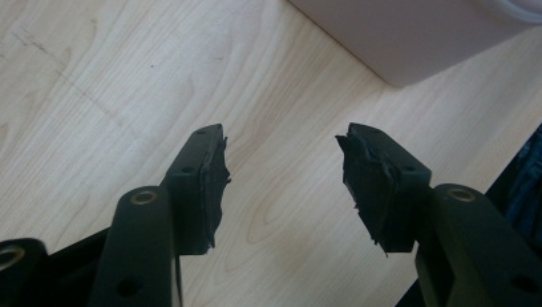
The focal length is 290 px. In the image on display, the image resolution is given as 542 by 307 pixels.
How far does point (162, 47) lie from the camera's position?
243 mm

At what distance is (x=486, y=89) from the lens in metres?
0.25

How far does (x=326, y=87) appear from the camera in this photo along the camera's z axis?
0.25 m

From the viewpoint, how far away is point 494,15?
127 mm

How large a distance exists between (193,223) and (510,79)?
0.975ft

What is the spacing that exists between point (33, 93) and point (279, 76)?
20.9 cm

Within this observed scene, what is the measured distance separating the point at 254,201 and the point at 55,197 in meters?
0.17

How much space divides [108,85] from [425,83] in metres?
0.27

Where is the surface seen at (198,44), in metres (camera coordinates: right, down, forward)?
(-0.062, -0.093, 0.244)

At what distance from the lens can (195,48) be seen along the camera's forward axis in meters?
0.24

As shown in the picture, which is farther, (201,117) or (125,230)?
(201,117)

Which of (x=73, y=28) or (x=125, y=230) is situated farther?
(x=73, y=28)

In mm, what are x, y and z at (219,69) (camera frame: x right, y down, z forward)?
(-43, -71, 244)

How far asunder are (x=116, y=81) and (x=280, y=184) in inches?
6.46

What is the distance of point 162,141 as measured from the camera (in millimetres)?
241

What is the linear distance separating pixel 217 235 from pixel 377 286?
0.467ft

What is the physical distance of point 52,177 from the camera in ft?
0.79

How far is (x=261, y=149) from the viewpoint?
0.797 feet

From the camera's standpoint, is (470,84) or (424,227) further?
(470,84)

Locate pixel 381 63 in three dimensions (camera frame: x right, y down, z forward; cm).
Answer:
(8.6, -7.0, 22.3)

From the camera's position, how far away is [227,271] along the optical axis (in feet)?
0.79
